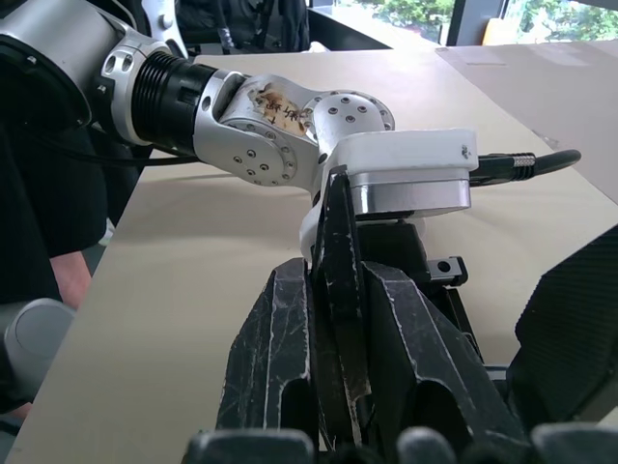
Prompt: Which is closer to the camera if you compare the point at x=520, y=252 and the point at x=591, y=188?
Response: The point at x=520, y=252.

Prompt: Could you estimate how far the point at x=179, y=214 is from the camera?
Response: 28.6 cm.

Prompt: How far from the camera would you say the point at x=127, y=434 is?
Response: 16.2 cm.

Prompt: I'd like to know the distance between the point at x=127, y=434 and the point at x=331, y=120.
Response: 17.5 cm.

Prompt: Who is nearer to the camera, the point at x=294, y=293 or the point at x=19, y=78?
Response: The point at x=294, y=293.

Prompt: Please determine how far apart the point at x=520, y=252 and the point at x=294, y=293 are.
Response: 21.2 cm.

